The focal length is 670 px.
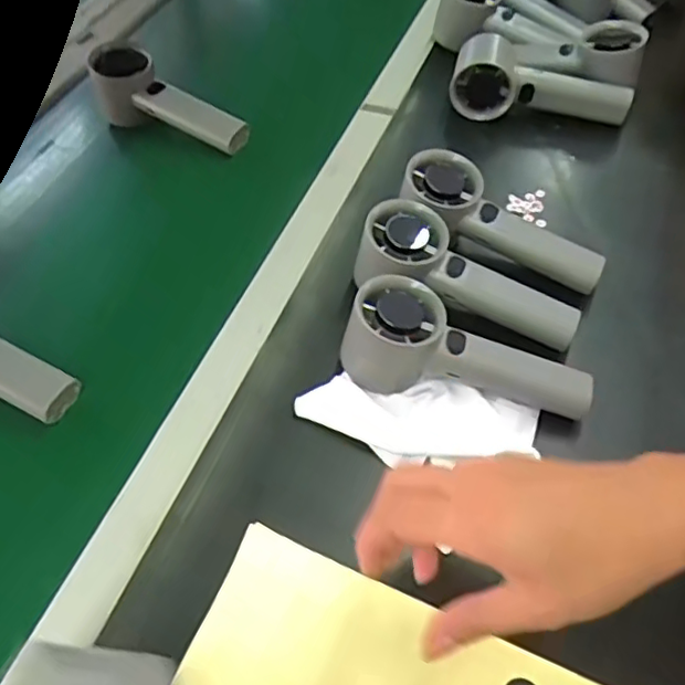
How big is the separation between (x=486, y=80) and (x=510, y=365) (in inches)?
11.55

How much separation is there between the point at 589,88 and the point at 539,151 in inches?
2.61

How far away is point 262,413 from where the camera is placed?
0.43 metres

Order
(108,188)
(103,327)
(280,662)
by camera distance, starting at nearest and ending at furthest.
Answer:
(280,662) < (108,188) < (103,327)

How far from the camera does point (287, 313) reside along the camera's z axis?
47.8cm

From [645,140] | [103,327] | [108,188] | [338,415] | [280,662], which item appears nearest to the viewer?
[280,662]

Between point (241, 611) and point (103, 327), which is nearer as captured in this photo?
point (241, 611)

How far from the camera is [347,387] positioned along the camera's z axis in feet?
1.40

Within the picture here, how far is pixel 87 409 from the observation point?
2.520 ft

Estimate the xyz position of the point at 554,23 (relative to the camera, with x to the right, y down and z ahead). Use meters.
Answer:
(0.209, -0.314, 0.658)

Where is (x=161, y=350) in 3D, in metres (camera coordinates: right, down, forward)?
(-0.215, 0.010, 0.795)

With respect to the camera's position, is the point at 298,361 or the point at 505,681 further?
the point at 298,361

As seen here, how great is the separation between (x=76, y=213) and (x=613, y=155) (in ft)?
1.69

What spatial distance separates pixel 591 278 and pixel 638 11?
1.232 feet

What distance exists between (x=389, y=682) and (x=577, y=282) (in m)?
0.30

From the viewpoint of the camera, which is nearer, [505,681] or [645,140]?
[505,681]

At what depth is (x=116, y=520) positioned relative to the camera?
38.3 cm

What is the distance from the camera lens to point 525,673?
343 mm

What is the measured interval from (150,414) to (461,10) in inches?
22.01

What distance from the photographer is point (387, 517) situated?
0.968 ft

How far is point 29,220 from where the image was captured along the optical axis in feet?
2.16

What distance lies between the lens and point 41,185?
627 mm

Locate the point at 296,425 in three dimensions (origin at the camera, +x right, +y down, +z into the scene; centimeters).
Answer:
(-2.9, 5.4, 42.9)
